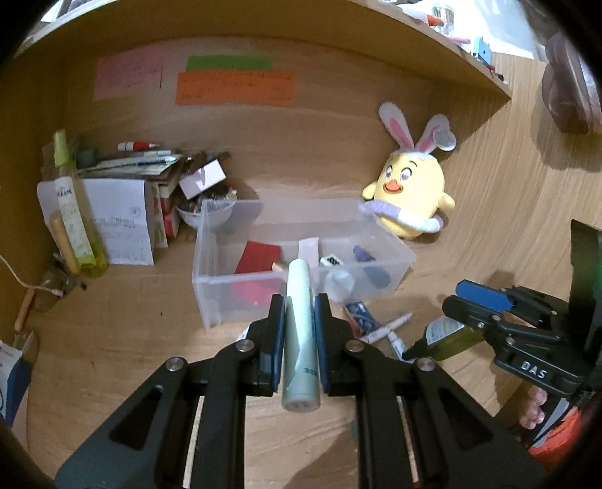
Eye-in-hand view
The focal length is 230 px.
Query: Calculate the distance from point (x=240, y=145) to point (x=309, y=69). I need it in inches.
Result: Straight line: 7.5 inches.
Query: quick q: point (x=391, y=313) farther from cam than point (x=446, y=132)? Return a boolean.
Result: False
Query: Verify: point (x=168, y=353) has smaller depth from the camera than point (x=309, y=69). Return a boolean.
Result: True
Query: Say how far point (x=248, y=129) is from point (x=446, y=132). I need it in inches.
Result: roughly 15.4 inches
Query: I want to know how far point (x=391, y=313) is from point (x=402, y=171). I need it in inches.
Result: Around 10.1 inches, point to point.
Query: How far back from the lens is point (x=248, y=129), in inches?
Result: Point (x=248, y=129) sits about 14.5 inches away.
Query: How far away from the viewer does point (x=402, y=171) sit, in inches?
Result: Approximately 15.1 inches.
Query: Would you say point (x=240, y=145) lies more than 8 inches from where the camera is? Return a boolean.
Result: True
